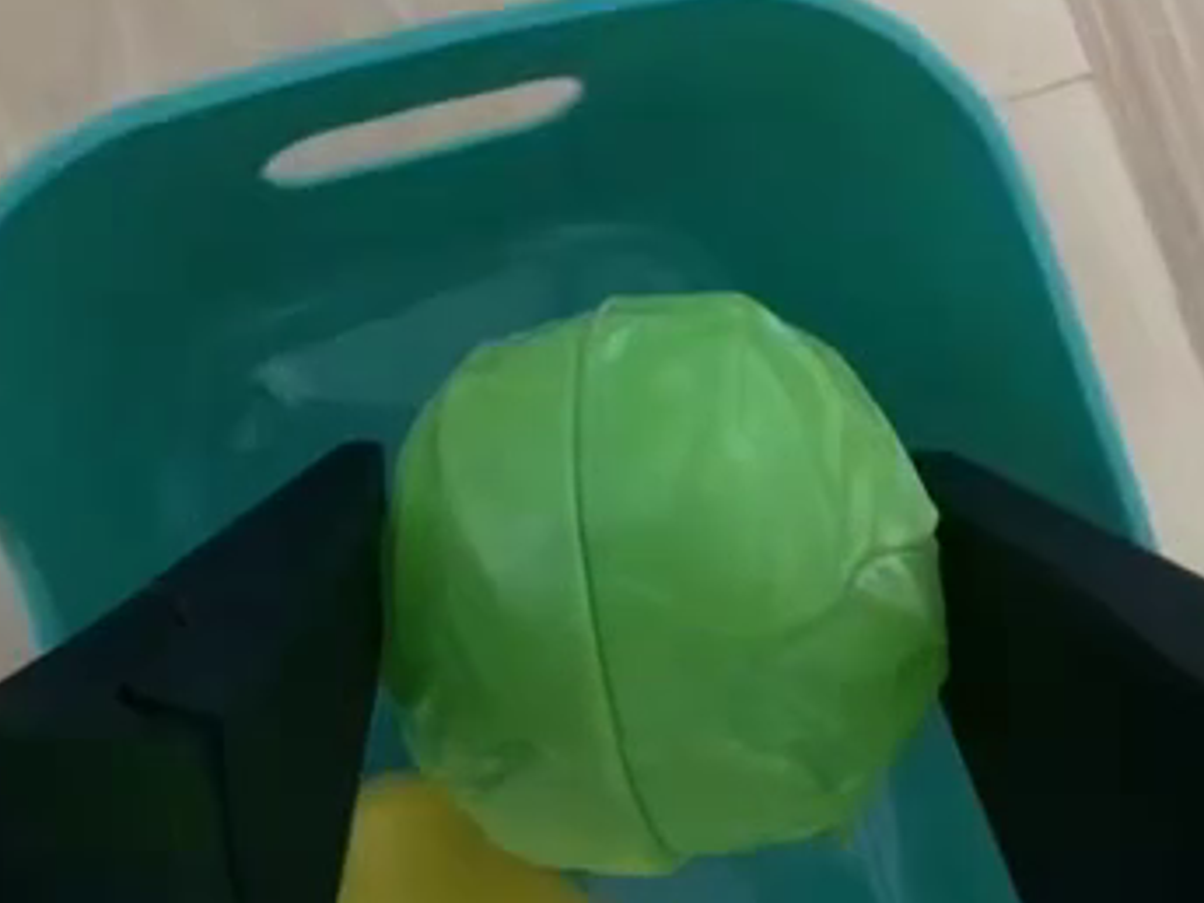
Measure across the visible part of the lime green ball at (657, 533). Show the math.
Real span ≈ 5.0 cm
Edges: (645, 297), (676, 867)
Apparent span = √((676 - 645)² + (867 - 297)²) = 571 px
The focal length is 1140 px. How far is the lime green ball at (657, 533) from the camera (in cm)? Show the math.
Distance from the camera = focal length × real span / apparent span = 1140 × 5.0 / 571 = 10.0 cm
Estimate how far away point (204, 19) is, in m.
0.156
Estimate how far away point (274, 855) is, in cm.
6.7
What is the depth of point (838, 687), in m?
0.092
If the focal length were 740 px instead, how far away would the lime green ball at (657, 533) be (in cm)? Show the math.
Distance from the camera = focal length × real span / apparent span = 740 × 5.0 / 571 = 6.5 cm
